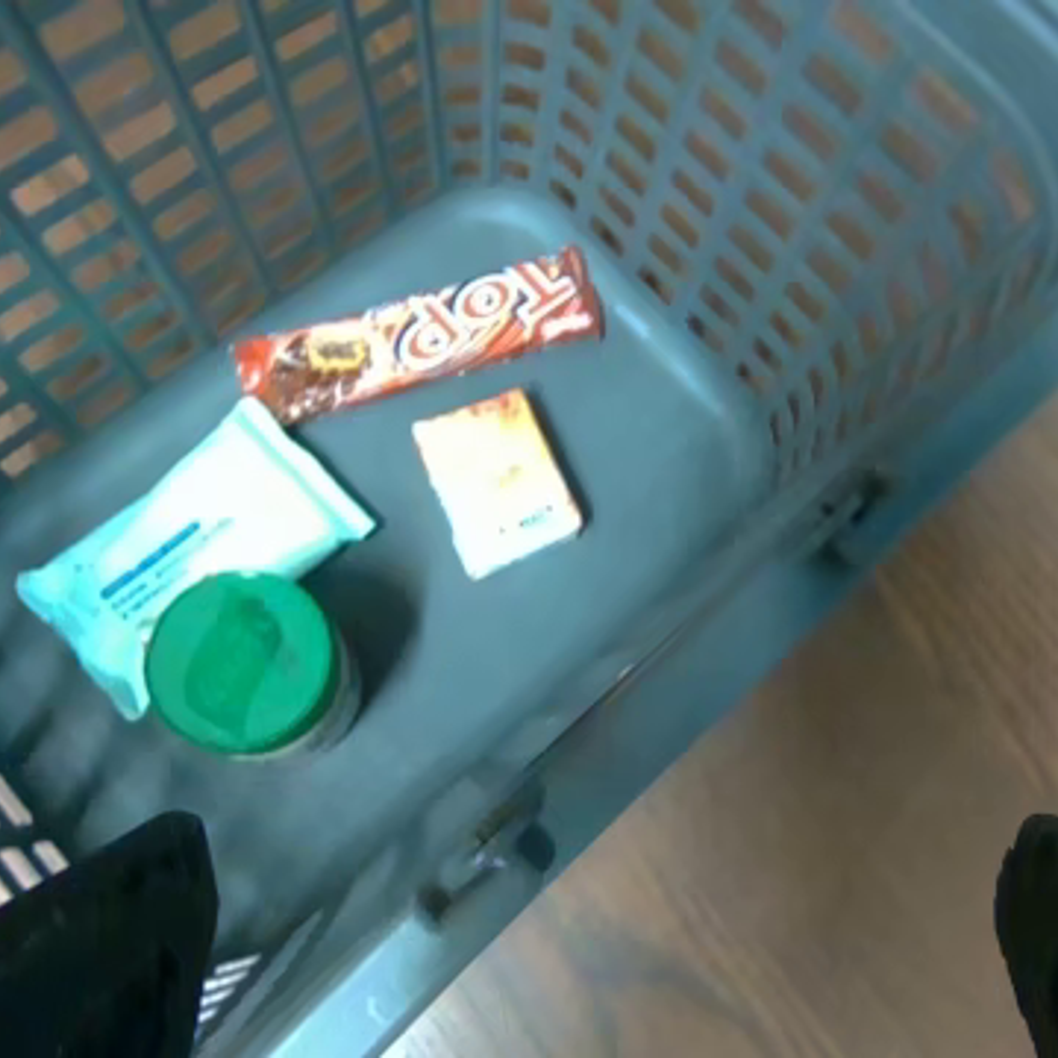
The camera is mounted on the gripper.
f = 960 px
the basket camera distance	317 millimeters
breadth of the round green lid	66 millimeters
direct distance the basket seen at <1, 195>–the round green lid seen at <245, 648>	173 millimeters
